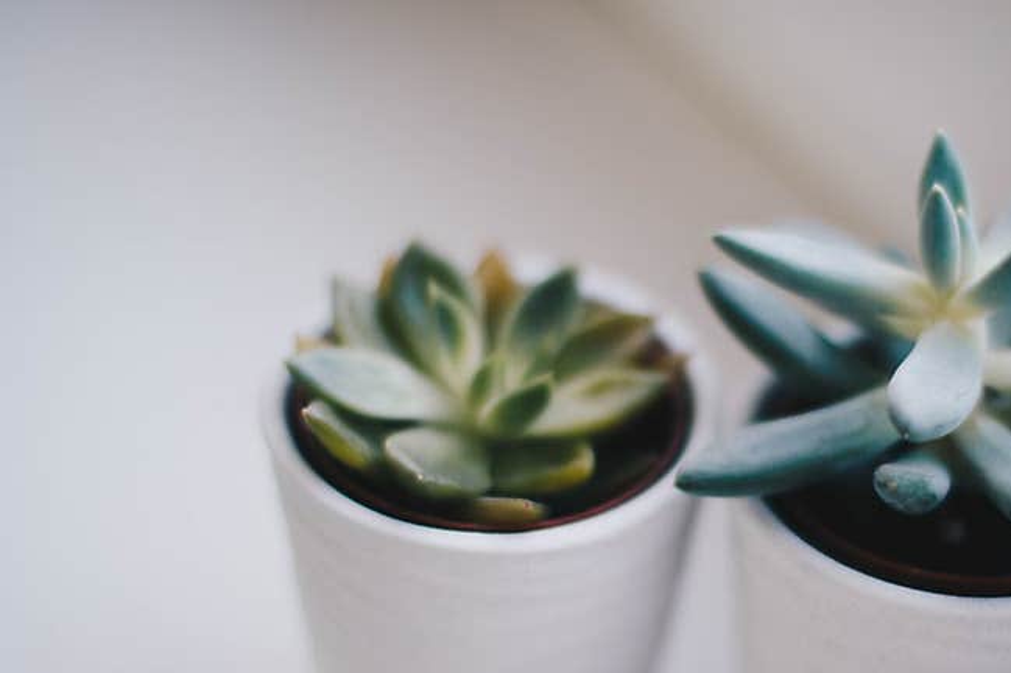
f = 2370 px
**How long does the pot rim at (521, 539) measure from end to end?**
67 millimeters.

